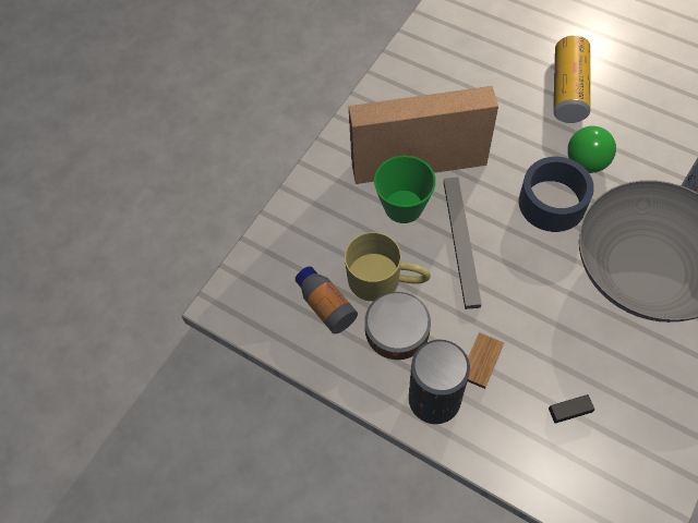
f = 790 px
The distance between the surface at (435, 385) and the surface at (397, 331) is 0.14 m.
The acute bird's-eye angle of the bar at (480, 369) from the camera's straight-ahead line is 30°.
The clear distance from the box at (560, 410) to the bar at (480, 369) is 0.08 m.
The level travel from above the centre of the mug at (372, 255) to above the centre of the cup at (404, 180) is 0.12 m.
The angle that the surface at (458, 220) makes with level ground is 0°.
